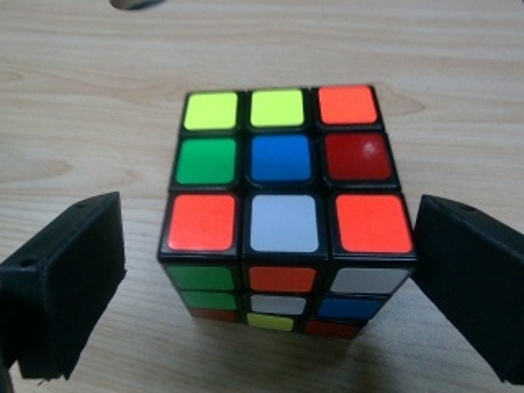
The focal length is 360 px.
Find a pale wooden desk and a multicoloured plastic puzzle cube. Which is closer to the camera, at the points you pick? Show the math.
Pale wooden desk: at (7, 99), depth ~ 20.8 cm
Multicoloured plastic puzzle cube: at (284, 210), depth ~ 7.5 cm
Comparison: 7.5 < 20.8
Closer: multicoloured plastic puzzle cube
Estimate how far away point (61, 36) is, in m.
0.241
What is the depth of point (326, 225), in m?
0.080
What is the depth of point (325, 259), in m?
0.076
